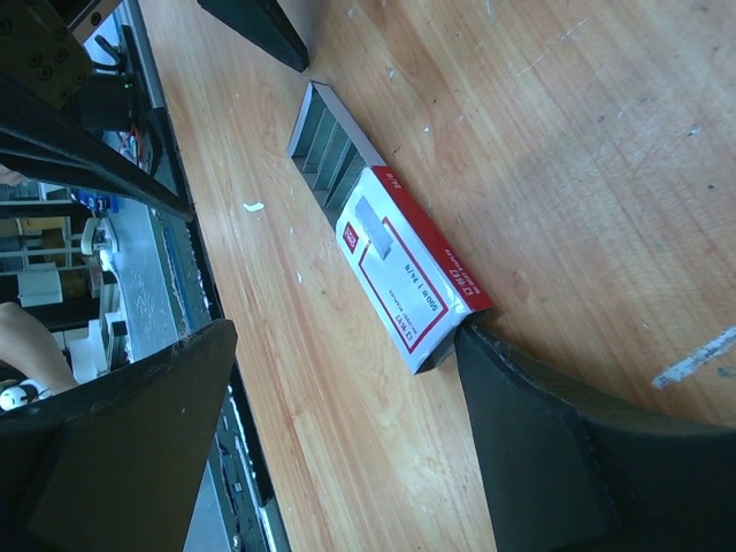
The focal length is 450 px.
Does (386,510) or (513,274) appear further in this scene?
(386,510)

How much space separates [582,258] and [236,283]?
0.263m

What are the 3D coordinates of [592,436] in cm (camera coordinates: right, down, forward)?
(3.3, 2.4, 6.4)

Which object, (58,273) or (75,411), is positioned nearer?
(75,411)

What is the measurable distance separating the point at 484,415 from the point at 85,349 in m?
1.248

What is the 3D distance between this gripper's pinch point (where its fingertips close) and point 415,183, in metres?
0.060

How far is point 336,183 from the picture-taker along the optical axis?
0.190 meters

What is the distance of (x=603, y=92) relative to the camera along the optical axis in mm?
107

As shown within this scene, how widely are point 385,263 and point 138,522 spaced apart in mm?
106

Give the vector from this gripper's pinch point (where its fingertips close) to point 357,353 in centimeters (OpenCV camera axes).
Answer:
(0.3, 1.8, 6.0)

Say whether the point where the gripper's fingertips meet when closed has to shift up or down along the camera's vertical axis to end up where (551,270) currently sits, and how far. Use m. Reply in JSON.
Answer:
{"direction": "up", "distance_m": 0.020}

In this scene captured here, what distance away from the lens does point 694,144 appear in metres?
0.093

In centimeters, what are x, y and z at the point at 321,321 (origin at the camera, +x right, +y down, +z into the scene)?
(-2.3, 2.5, 23.3)

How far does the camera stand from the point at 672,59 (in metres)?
0.095

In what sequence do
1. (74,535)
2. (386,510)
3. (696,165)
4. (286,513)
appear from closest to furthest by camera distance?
(74,535) → (696,165) → (386,510) → (286,513)

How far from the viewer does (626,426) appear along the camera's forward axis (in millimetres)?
64

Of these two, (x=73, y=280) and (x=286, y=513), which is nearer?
(x=286, y=513)

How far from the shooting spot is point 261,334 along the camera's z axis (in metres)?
0.303

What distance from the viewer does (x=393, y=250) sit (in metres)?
0.159

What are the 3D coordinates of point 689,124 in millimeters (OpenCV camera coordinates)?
(69, -31, 93)

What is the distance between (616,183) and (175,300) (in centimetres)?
46.0

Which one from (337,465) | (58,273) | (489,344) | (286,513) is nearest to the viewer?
(489,344)

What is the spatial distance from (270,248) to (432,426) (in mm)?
152

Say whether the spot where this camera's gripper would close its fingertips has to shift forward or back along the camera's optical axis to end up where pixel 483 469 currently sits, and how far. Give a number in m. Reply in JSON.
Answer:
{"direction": "back", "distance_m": 0.028}

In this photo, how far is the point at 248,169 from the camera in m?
0.288

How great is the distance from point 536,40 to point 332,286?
0.137 m

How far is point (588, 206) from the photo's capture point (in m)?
0.113
